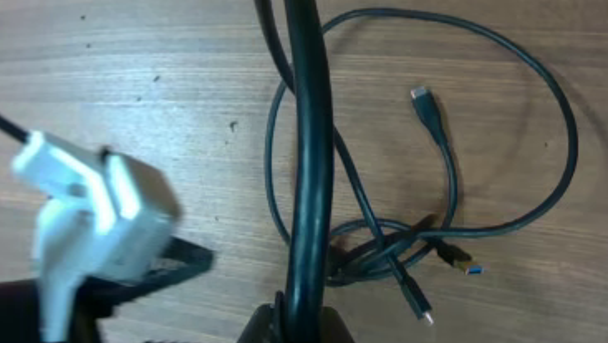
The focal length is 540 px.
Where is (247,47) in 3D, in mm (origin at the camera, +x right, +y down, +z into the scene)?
(-47, -105, 445)

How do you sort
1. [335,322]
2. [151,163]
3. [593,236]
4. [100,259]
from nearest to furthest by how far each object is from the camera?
[335,322]
[100,259]
[593,236]
[151,163]

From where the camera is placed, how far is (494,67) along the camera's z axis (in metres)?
0.388

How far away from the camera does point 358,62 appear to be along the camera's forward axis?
417 mm

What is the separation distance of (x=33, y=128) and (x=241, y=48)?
220mm

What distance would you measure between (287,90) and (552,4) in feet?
0.679

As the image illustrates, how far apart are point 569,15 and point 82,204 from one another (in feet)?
1.122

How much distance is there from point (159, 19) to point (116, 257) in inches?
11.83

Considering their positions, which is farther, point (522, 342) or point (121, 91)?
point (121, 91)

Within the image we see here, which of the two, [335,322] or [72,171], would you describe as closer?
[335,322]

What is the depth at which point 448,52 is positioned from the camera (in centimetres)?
39.8

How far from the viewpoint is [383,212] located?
0.404 metres

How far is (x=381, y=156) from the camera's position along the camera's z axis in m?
0.407

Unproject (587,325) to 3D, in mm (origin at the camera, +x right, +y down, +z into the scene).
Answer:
(187, 101, 361)

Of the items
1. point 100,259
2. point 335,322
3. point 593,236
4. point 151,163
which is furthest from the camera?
point 151,163

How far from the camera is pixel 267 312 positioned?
89 millimetres

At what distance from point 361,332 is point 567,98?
8.74 inches

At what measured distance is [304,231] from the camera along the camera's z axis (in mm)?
86

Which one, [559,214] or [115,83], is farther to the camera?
[115,83]

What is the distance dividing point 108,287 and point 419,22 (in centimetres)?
28.9

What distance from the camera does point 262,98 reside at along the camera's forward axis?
0.439 meters

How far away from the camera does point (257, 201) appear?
17.07 inches

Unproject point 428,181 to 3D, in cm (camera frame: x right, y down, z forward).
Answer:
(9.1, 0.7, 39.6)
